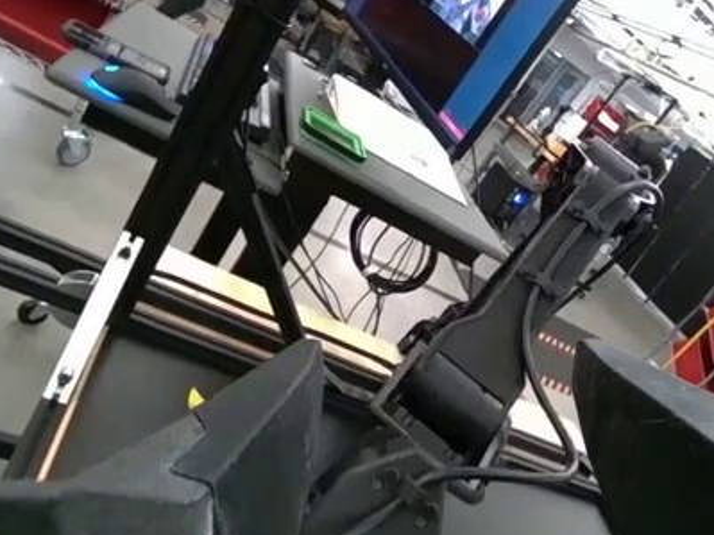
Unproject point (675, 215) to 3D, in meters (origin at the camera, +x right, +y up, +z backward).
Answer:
(2.630, 0.428, -4.597)

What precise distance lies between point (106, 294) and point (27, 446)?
0.442 ft

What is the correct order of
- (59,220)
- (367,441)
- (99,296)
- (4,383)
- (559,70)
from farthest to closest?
1. (559,70)
2. (59,220)
3. (4,383)
4. (99,296)
5. (367,441)

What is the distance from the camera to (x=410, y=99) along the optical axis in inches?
40.61

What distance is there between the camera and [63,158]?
2280 mm

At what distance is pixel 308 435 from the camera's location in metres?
0.09

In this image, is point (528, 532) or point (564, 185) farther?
point (528, 532)

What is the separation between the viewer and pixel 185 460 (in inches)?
2.45

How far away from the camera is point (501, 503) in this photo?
0.70m

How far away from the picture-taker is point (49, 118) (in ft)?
8.11

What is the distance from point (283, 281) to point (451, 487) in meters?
0.31

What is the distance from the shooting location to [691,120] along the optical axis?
4.58 m

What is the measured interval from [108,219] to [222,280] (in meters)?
1.61

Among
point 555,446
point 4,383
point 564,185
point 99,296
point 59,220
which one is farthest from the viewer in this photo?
point 59,220

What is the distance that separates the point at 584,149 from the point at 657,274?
4.75 m

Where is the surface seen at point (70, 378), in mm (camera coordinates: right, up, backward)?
(-237, -92, -493)

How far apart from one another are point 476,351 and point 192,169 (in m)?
0.29

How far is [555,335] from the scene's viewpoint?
12.212 feet

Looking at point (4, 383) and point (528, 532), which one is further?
point (4, 383)

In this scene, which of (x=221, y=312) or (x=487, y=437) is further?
(x=221, y=312)

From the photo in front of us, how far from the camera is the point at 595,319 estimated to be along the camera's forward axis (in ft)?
14.10

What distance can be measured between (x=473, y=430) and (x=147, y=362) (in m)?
0.35

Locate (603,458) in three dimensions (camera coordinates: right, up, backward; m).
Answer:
(0.040, -0.031, -0.091)
